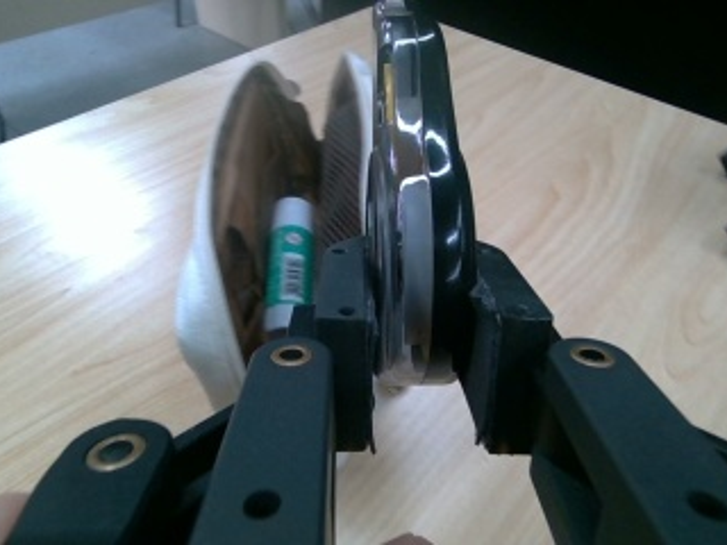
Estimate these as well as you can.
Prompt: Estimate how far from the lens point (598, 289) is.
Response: 0.302 m

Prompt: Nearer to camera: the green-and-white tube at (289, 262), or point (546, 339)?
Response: Point (546, 339)

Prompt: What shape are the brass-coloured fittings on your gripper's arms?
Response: Round, like rings.

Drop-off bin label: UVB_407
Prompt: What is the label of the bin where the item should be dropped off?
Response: The drop-off bin label is UVB_407.

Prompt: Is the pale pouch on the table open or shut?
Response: The pouch is open.

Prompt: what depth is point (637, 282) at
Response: 0.307 m

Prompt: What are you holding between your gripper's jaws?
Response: A shiny black and silver object.

